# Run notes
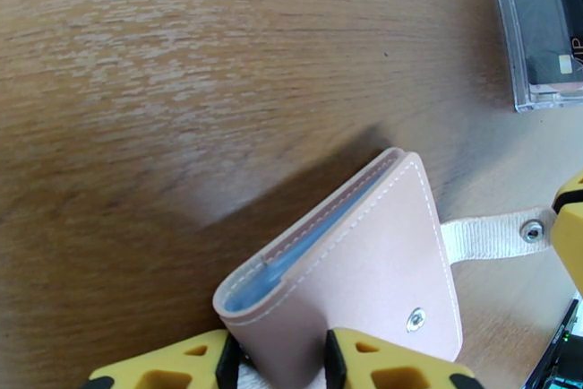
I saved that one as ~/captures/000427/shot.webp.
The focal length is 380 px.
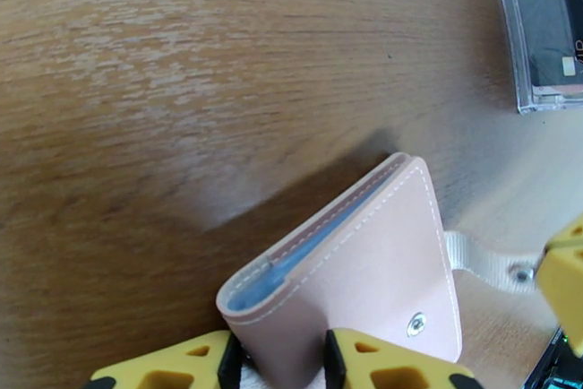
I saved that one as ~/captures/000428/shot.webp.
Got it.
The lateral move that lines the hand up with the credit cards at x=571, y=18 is sixteen centimetres to the right.
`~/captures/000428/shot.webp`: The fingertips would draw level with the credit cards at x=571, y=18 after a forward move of eleven centimetres.
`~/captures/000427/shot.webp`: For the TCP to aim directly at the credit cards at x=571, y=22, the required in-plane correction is sixteen centimetres to the right and eight centimetres up.
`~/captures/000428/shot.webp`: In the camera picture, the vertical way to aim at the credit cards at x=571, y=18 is up.
